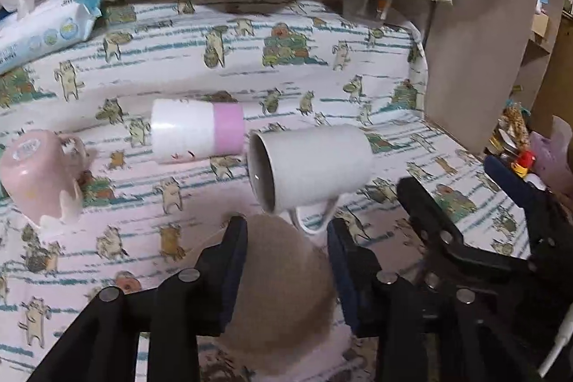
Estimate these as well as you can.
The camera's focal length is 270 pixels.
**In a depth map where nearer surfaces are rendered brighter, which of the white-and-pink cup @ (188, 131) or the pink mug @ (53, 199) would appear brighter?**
the pink mug

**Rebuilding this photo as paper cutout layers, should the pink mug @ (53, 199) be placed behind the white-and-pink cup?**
no

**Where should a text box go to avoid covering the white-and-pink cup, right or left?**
right

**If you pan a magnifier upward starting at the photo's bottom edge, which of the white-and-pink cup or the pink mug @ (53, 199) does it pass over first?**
the pink mug

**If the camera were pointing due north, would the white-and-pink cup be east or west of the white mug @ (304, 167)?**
west

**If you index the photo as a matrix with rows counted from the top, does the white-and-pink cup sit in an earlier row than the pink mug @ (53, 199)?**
yes

